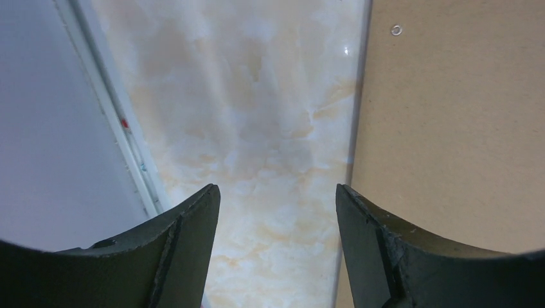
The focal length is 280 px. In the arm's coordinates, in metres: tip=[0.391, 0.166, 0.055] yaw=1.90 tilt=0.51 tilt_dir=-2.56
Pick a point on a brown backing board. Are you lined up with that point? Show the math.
Brown backing board: pixel (449, 163)
Spot straight below the gripper: (283, 166)
Error right in the picture ≈ 0.099 m
Error up in the picture ≈ 0.008 m
Picture right, in the arm's axes = (cos(yaw), sin(yaw)) = (cos(1.90), sin(1.90)) = (-0.323, 0.946)
Picture up, in the arm's axes = (-sin(yaw), cos(yaw)) = (-0.946, -0.323)
Move = error right · picture right + error up · picture up = 0.099 · (-0.323, 0.946) + 0.008 · (-0.946, -0.323) = (-0.040, 0.091) m
New position = tip + move = (0.391, 0.166) + (-0.040, 0.091) = (0.351, 0.257) m
Distance to move = √((-0.040)² + 0.091²) = 0.099 m
Lined up (within 0.02 m)? 0.099 ≥ 0.02, so no
